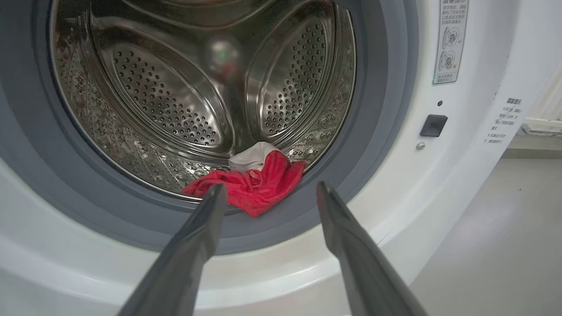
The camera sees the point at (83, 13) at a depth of 39.0 cm.
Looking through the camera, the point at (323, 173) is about 27.9 cm away.
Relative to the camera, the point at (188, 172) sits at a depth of 53.3 cm.
